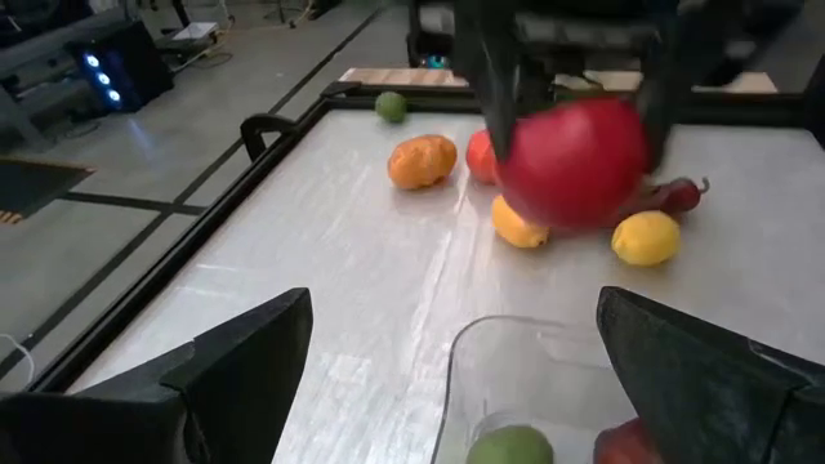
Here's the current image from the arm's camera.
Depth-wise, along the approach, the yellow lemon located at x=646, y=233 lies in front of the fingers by 10.7 inches.
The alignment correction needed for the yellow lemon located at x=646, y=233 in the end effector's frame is 8.0 inches to the right and 3.0 inches down.
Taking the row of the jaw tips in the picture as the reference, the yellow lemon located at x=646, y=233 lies above it.
